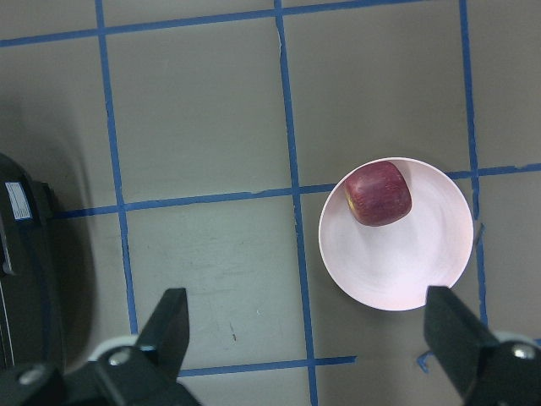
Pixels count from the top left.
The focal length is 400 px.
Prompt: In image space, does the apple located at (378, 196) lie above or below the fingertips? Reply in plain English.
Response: In the image, the apple located at (378, 196) is above the fingertips.

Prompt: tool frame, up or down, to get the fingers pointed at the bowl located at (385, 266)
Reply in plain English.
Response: To aim directly at the bowl located at (385, 266), the end effector must shift, in its own frame, down.

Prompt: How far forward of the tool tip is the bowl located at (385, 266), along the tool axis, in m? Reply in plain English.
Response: Counting only the direction the gripper points, the bowl located at (385, 266) is ahead of the jaw tips by 0.353 m.

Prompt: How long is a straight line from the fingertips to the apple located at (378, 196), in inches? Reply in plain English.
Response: The apple located at (378, 196) lies roughly 12.2 in from the fingertips.

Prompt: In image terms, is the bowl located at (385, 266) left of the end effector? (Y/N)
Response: N

